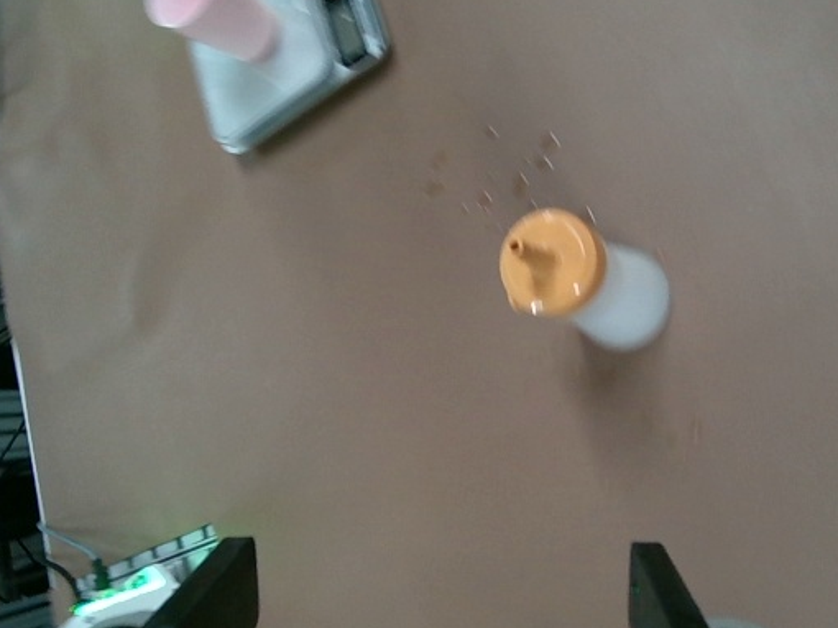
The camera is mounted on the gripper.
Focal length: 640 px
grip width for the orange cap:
53 millimeters
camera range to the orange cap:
317 millimeters
